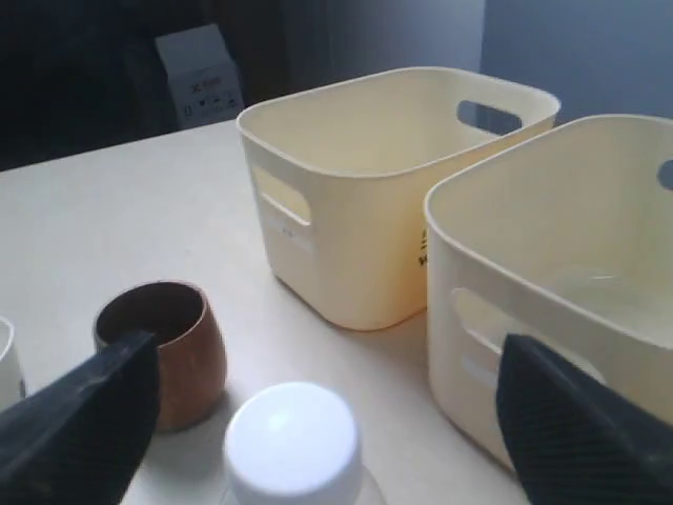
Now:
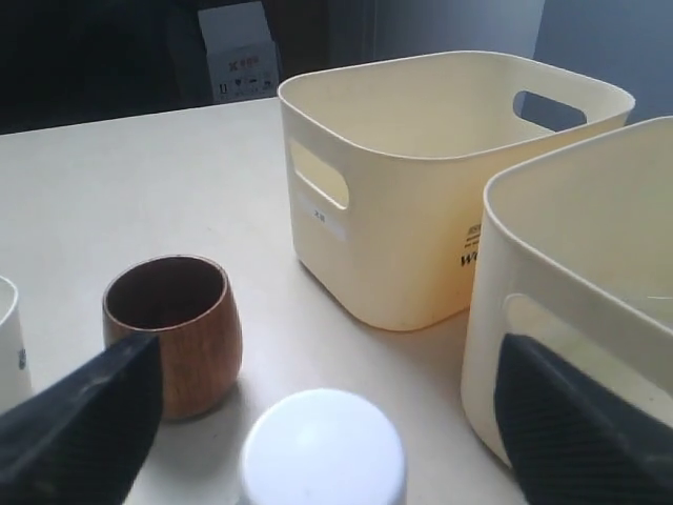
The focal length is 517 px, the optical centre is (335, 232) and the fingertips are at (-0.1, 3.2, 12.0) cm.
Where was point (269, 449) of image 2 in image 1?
[248, 435]
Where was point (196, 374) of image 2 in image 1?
[184, 386]
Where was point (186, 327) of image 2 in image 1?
[172, 345]
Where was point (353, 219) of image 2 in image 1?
[317, 233]
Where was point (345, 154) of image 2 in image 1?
[304, 177]
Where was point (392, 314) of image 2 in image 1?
[363, 315]
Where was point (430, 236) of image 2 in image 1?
[388, 242]
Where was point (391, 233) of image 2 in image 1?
[352, 243]
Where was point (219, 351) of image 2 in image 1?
[204, 365]
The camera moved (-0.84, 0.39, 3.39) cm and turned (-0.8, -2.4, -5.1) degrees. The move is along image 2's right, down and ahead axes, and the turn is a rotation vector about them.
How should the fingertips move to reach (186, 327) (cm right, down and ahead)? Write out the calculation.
Match in image 1: (172, 345)
Lens distortion: small
Corrected for the turn = (172, 345) rotated by (0.8, 2.4, 5.1) degrees = (187, 322)
Shift in y = 322 - 327 = -5 px, too small to triangulate
Estimated depth: about 26.5 cm
Right of the camera = (x - centre x) * depth / focal length = (186 - 335) * 26.5 / 517 = -7.6 cm
Down from the camera = (y - centre y) * depth / focal length = (327 - 232) * 26.5 / 517 = 4.9 cm
From the fingertips = (right, down, depth) - fingertips = (-7.6, 4.9, 26.5) - (-0.1, 3.2, 12.0) = (-7.5, 1.7, 14.5) cm
Between the fingers? no
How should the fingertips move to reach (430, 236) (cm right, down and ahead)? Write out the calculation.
Match in image 1: (388, 242)
Lens distortion: small
Corrected for the turn = (388, 242) rotated by (0.8, 2.4, 5.1) degrees = (409, 240)
Shift in x = 409 - 430 = -21 px
Pixels from centre = 409 - 335 = 74 px
Depth = (focal length * move right - pixels from centre * move ahead) / shift = (517 * (-0.84) - 74 * 3.39) / (-21) = (-434.28 - 250.86) / (-21) = -685.14 / (-21) = 32.6 cm
Right of the camera = (x - centre x) * depth / focal length = (430 - 335) * 32.6 / 517 = 6.0 cm
Down from the camera = (y - centre y) * depth / focal length = (236 - 232) * 32.6 / 517 = 0.3 cm
From the fingertips = (right, down, depth) - fingertips = (6.0, 0.3, 32.6) - (-0.1, 3.2, 12.0) = (6.1, -2.9, 20.6) cm
Between the fingers? no
